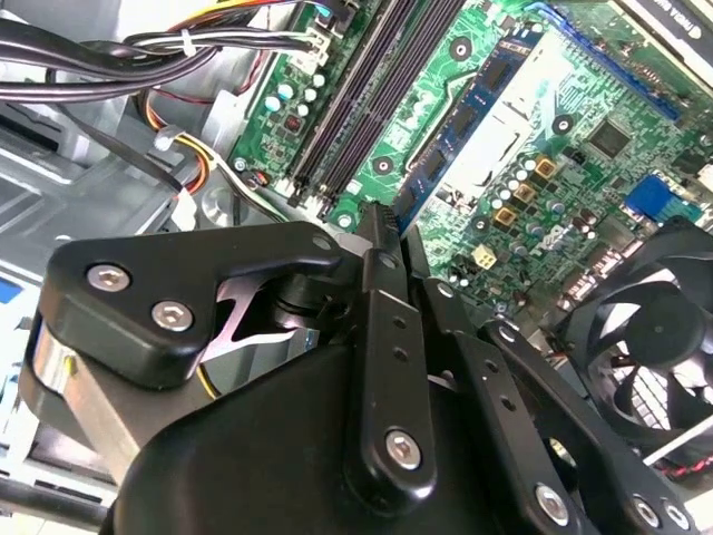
1. Is it the fan located at (646, 301) or pixel (585, 177) that's closer to the camera?
fan located at (646, 301)
2. Pixel (470, 291): how much farther than pixel (417, 340), in centimeters? Number only.
22.0
3. Which one is closer up, pixel (133, 101) or pixel (632, 213)?
pixel (133, 101)
4. What is the depth value of pixel (583, 38), in centimeters? Number only.
21.8
